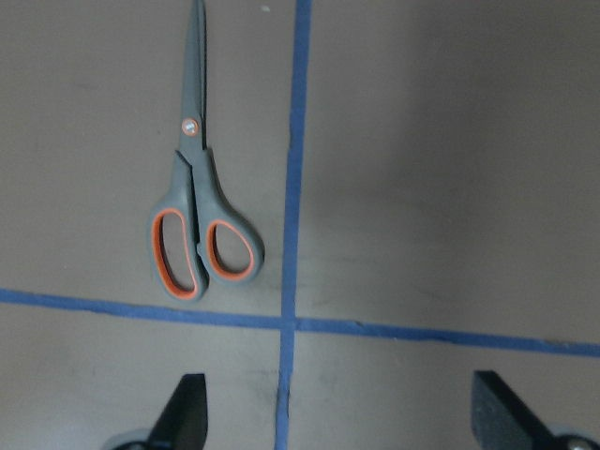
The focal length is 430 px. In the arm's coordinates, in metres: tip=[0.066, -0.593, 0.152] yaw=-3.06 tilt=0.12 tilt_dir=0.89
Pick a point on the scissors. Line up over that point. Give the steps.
Scissors: at (194, 197)
Where the gripper would land: (336, 269)
Offset right in the picture ~ -0.099 m
Offset up in the picture ~ 0.051 m
Picture right, in the arm's axes = (cos(yaw), sin(yaw)) = (cos(-3.06), sin(-3.06)) = (-0.997, -0.082)
Picture up, in the arm's axes = (-sin(yaw), cos(yaw)) = (0.082, -0.997)
Move = offset right * picture right + offset up * picture up = -0.099 * (-0.997, -0.082) + 0.051 * (0.082, -0.997) = (0.103, -0.043) m
New position = tip + move = (0.066, -0.593) + (0.103, -0.043) = (0.169, -0.636) m
Length of the move = sqrt(0.103**2 + (-0.043)**2) = 0.112 m
Lined up to begin with (within 0.02 m)? 0.112 >= 0.02, so no
